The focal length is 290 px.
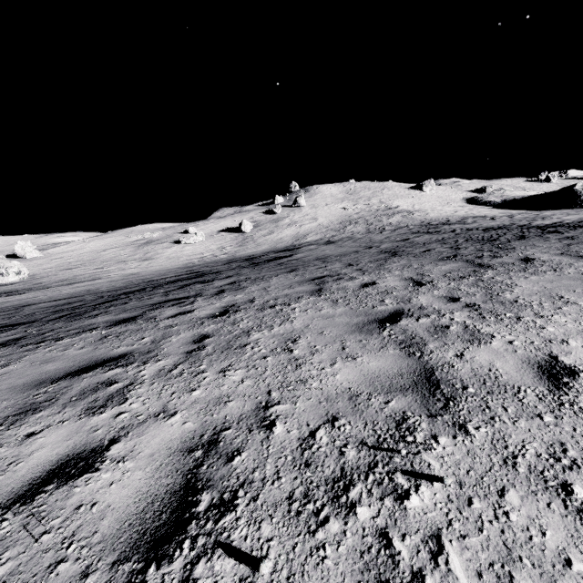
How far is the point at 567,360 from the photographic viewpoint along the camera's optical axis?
283 centimetres

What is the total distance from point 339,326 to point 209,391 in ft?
6.71

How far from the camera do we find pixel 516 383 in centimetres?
255

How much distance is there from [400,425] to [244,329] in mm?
2847

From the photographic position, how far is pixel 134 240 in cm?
5012

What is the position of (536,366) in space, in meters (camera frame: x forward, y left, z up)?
(2.77, -2.33, -0.71)

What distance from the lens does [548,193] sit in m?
52.4

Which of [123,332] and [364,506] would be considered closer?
[364,506]

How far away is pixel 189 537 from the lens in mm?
1578

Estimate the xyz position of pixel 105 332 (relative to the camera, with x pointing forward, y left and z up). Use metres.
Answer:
(5.30, 3.39, -0.75)

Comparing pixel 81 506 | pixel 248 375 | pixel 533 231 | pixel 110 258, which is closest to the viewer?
pixel 81 506

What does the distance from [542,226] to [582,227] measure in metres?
2.77

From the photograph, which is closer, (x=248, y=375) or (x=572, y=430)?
(x=572, y=430)

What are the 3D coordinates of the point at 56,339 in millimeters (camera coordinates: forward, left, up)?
(5230, 4209, -858)

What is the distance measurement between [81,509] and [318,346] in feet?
8.38

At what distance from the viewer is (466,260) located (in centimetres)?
795

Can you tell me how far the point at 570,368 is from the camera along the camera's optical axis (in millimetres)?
2697

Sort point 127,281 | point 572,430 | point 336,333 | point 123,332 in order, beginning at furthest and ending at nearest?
point 127,281 > point 123,332 > point 336,333 > point 572,430

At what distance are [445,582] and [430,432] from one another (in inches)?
36.8

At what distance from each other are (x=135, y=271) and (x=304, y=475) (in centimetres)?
3512

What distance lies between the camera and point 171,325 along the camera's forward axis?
17.3ft

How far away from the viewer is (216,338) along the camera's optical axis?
4.30 meters

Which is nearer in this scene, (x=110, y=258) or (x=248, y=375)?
(x=248, y=375)
